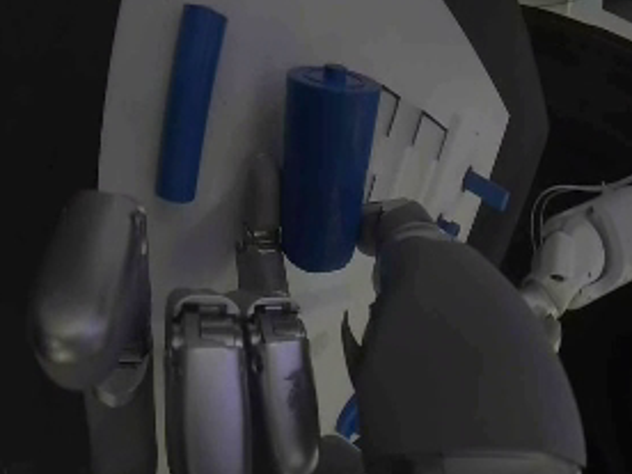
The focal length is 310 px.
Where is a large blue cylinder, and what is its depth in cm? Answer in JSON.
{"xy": [328, 111], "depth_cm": 9.4}
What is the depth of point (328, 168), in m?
0.103
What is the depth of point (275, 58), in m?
0.111
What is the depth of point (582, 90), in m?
0.875
